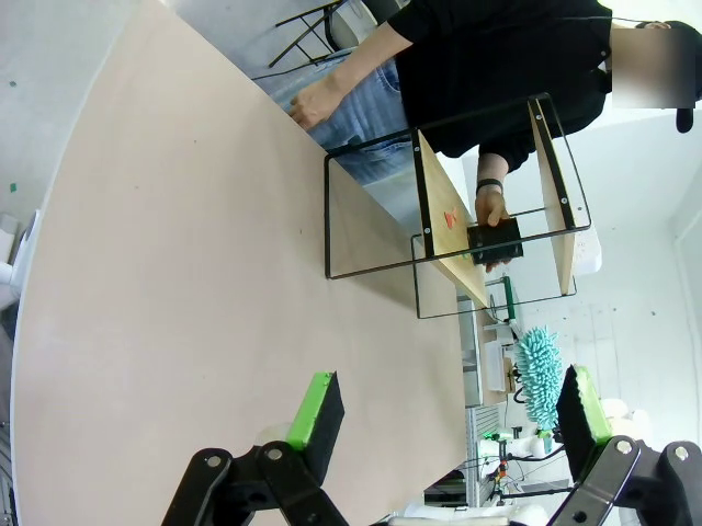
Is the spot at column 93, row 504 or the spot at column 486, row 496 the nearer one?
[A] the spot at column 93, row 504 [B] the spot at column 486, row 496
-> [A]
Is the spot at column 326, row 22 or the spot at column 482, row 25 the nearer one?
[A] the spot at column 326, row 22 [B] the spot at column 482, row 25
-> [B]
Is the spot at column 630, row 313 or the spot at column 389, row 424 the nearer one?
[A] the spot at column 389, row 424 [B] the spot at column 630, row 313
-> [A]
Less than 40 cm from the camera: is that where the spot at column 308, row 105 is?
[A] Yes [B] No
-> [B]
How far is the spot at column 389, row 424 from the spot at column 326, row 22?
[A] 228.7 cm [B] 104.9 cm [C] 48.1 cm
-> [A]
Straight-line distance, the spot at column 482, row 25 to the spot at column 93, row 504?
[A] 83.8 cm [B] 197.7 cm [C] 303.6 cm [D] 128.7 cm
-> [A]
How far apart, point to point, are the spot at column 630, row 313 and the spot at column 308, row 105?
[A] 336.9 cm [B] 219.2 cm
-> [A]
